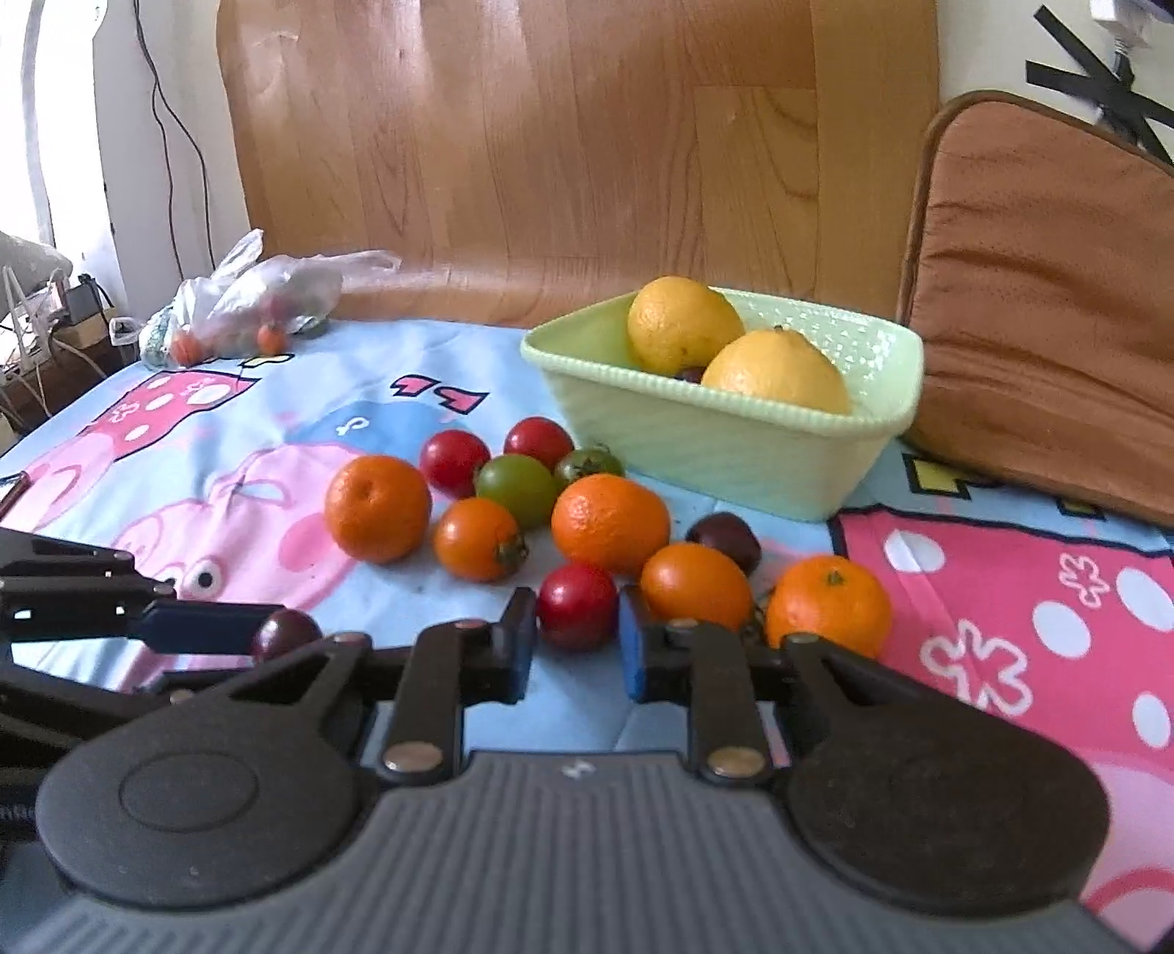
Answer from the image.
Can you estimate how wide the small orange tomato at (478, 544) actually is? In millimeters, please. The small orange tomato at (478, 544): about 31 millimeters.
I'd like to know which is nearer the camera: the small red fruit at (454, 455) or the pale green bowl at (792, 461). The pale green bowl, it seems.
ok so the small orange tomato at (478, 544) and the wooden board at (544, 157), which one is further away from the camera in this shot The more distant is the wooden board.
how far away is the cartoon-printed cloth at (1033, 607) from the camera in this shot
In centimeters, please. Roughly 14.5 centimeters from the viewpoint.
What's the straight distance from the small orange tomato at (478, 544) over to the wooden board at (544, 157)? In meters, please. Somewhere around 0.354 meters.
